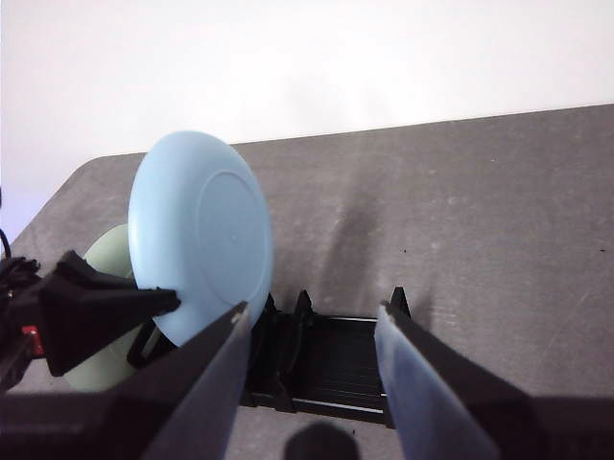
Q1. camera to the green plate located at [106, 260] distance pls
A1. I'd estimate 0.449 m.

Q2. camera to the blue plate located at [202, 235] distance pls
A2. I'd estimate 0.341 m.

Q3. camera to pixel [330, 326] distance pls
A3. I'd estimate 0.527 m.

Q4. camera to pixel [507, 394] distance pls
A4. I'd estimate 0.079 m.

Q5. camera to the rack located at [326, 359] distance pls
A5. I'd estimate 0.502 m.

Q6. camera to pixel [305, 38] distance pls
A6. I'd estimate 0.708 m.

